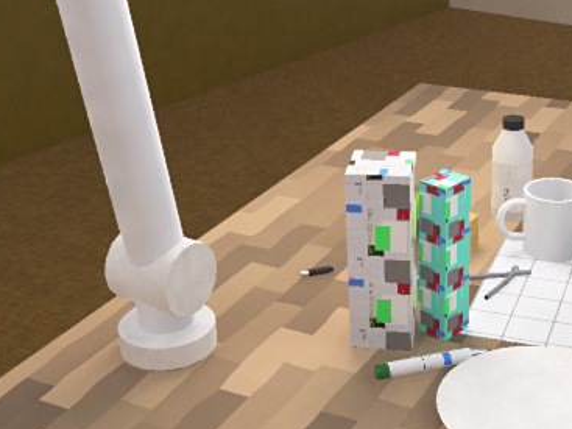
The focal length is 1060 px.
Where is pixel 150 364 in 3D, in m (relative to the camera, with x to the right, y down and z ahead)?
(-0.146, 0.161, 1.160)

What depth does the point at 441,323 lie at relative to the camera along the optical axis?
3.869ft

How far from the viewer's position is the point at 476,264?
135.2 cm

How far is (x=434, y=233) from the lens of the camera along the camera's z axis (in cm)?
114.3

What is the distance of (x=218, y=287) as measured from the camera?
1.333m

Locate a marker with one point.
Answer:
(424, 362)

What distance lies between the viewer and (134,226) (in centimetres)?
110.6

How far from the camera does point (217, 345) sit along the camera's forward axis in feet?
3.965

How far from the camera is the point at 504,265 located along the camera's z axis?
1342 millimetres

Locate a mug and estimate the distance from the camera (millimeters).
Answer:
(549, 219), 1321 millimeters

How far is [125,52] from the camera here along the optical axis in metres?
1.011

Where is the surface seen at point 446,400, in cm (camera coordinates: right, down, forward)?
(16.1, 18.5, 106.3)
